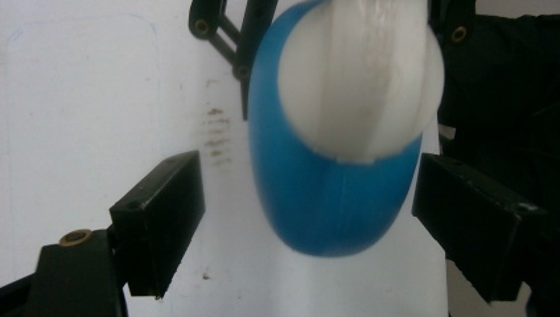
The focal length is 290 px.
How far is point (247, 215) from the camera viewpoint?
0.31 metres

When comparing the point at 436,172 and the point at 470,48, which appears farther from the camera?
the point at 470,48

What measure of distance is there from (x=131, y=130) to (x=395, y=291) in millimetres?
337

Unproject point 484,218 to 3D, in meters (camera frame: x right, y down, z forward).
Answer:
(0.052, 0.015, 0.073)

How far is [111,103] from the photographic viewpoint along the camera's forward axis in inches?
12.59

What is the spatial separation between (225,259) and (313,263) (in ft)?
0.31

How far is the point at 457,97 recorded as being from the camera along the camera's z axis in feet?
1.38

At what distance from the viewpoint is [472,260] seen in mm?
77

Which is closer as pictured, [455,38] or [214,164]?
[455,38]

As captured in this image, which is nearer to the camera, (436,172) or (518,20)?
(436,172)

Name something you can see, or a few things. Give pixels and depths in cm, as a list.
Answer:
- white cap (359,79): 7.2 cm

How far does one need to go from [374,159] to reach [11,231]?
1.367ft

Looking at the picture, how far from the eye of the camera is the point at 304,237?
101 millimetres

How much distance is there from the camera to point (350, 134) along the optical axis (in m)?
0.08

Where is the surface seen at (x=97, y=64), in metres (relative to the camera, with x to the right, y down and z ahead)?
(-0.207, -0.107, 0.321)

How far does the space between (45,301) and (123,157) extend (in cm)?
30.1

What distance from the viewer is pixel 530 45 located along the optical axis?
0.39 metres

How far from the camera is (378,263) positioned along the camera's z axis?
0.999 ft
